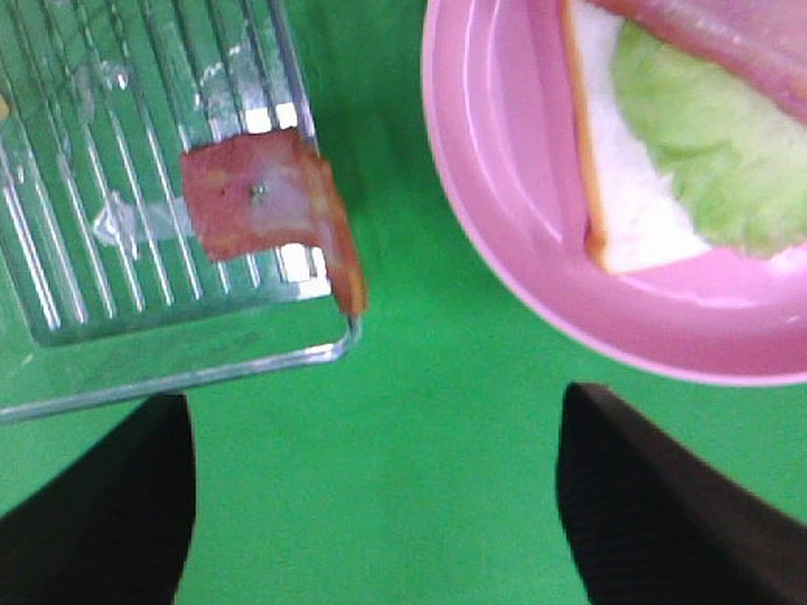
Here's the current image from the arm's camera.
With respect to the gripper, is the lettuce located on the left or on the right?
right
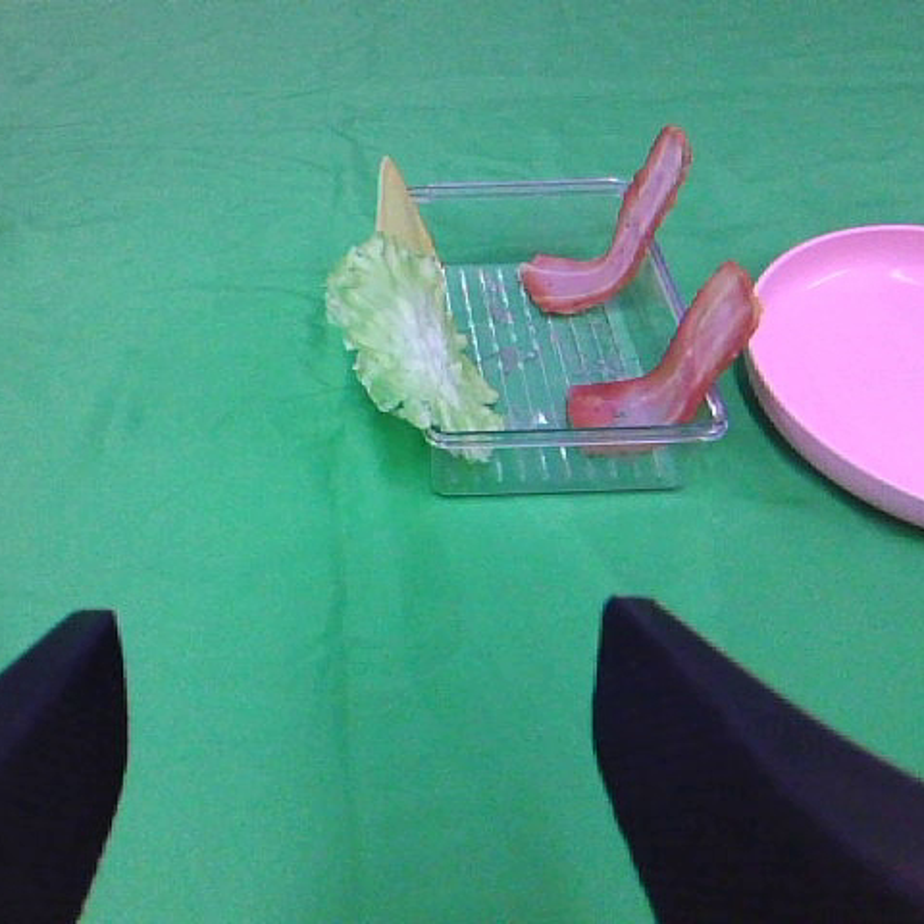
With respect to the gripper, is the lettuce located on the left or on the right?
right
